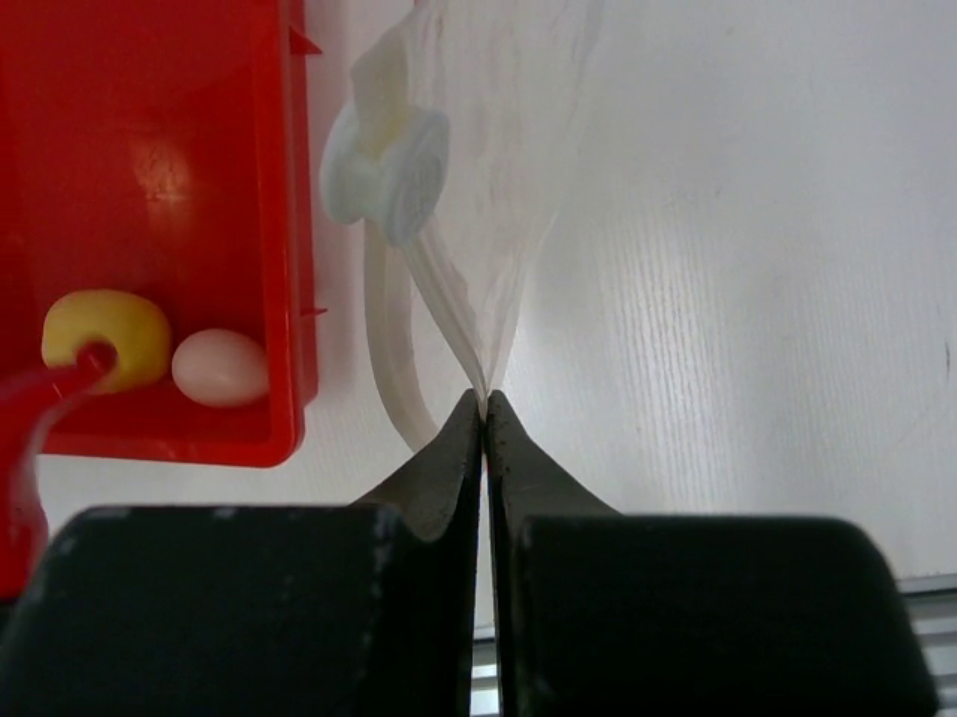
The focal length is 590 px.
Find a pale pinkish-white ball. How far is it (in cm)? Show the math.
Pixel: (219, 369)
Endpoints: (220, 329), (220, 407)
Span in pixels = 407 - 329 = 78 px
Physical span ≈ 4.6 cm
Distance from the camera = focal length × physical span / span in pixels = 590 × 4.6 / 78 = 34.8 cm
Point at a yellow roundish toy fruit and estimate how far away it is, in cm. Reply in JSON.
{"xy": [105, 333], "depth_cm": 32.2}
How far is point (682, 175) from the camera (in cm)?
32.4
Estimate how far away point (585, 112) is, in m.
0.323
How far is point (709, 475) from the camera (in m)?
0.356
